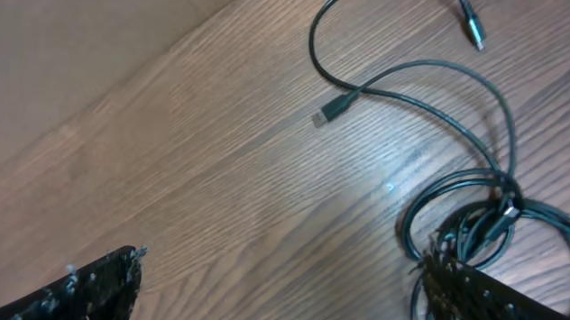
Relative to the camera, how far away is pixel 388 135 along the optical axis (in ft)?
0.898

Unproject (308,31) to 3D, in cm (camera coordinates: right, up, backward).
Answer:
(2.6, 13.8, -31.3)

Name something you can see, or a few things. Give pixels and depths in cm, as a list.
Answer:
- coil (473, 222): 24.1 cm

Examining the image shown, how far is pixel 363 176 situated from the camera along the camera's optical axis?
10.78 inches

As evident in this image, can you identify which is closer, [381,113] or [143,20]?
[381,113]

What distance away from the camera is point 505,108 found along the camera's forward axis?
25.0cm

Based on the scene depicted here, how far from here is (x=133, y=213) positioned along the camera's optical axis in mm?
337

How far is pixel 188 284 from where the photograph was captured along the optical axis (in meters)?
0.305

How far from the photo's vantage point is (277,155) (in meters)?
0.301

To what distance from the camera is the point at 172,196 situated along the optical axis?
32.6 centimetres

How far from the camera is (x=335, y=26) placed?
30.6cm

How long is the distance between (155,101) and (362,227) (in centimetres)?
27.7

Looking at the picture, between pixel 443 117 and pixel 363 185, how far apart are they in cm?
9.2

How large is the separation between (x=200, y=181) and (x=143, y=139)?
9.6cm

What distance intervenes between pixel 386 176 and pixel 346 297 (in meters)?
0.115

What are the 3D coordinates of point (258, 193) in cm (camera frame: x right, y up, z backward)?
(-2.7, -3.4, -30.0)

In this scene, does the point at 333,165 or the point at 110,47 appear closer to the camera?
the point at 333,165

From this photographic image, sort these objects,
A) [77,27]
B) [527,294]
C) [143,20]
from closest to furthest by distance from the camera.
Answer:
1. [527,294]
2. [77,27]
3. [143,20]
